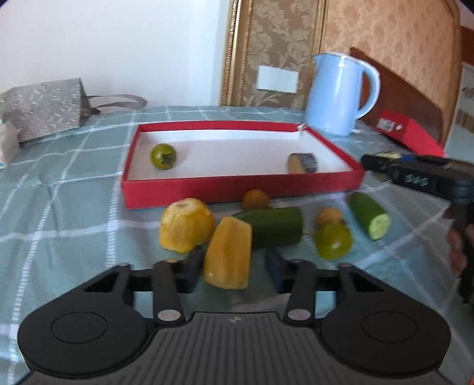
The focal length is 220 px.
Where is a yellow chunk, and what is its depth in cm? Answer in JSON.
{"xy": [227, 256], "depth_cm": 12.7}
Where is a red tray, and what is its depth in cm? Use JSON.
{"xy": [224, 159], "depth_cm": 31.7}
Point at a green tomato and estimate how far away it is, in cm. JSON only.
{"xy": [163, 154], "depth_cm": 25.6}
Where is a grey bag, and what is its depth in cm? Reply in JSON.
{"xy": [59, 100], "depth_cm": 33.6}
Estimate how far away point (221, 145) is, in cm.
35.5
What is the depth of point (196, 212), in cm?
16.4
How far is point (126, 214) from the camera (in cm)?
19.9
